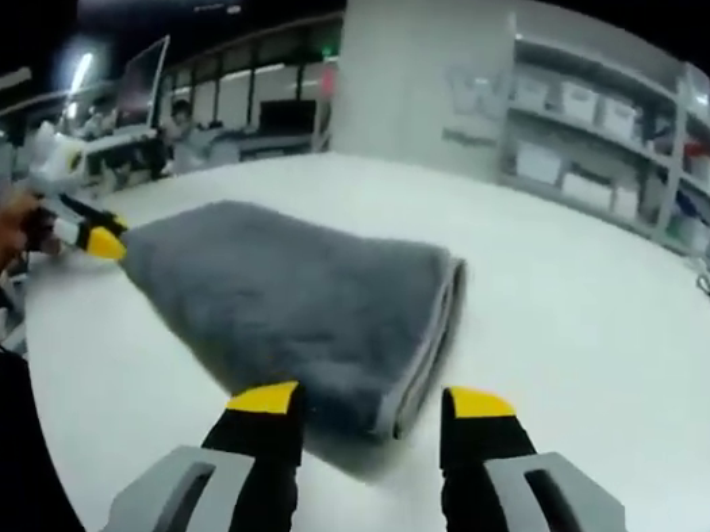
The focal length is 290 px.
### Estimate the camera's range to the spot at (x=567, y=199). Measure in m. Just the number.
1.94

### Range to the spot at (x=513, y=316)? Measure in m. Just the number.
0.23

### How far is the spot at (x=513, y=316) away from the spot at (x=415, y=71)? Measure in m. Just the number.
3.04

